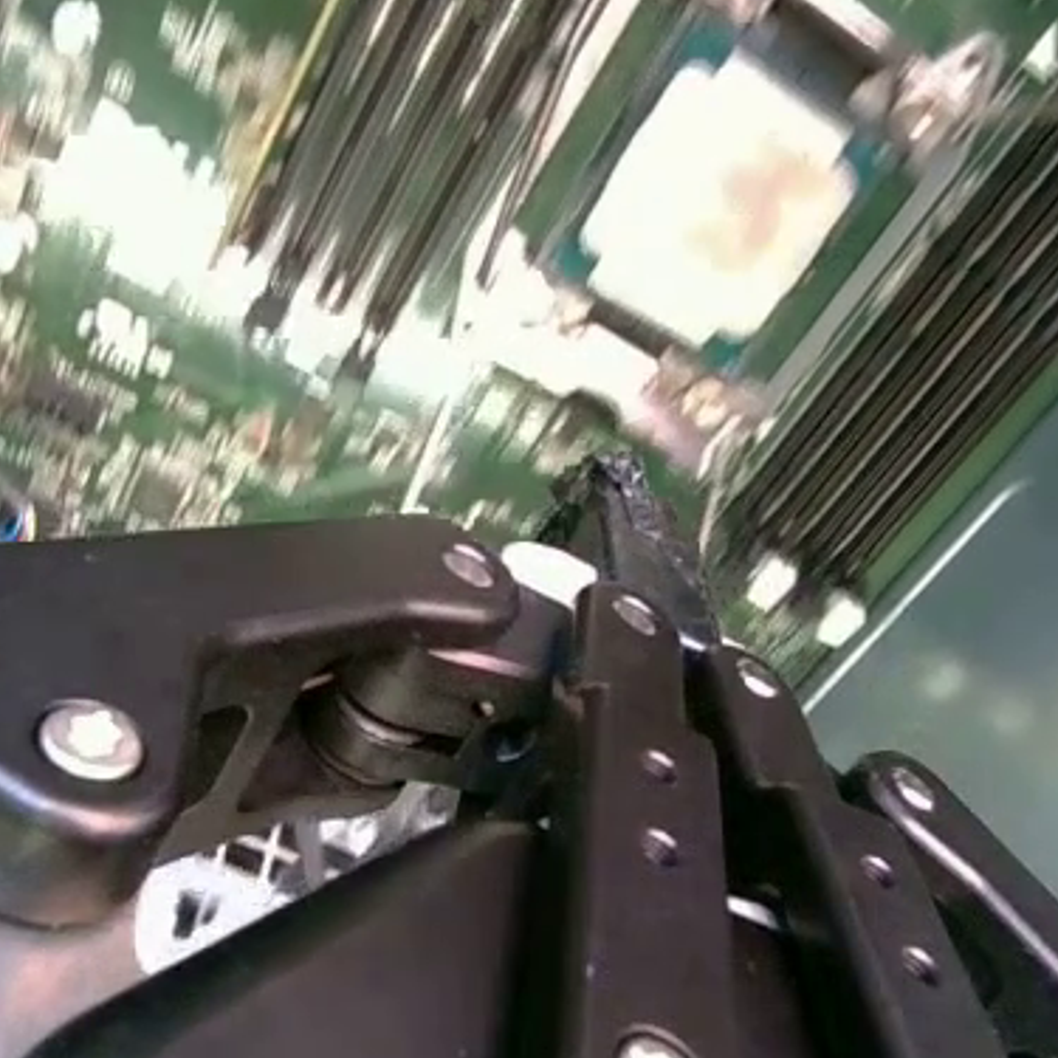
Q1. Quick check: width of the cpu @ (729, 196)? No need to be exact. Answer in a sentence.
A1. The width across the cpu @ (729, 196) works out to 4 cm.

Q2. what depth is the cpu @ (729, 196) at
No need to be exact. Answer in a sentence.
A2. The distance between the lens and the cpu @ (729, 196) is 22 cm.

